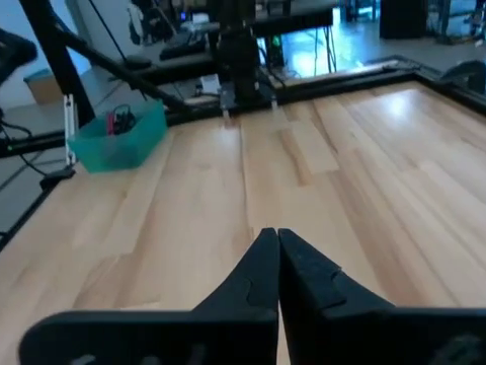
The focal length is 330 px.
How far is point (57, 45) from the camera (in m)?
0.642
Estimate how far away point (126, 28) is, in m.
4.945
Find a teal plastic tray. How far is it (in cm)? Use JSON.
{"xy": [106, 152], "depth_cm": 56.6}
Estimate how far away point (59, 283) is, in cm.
36.4
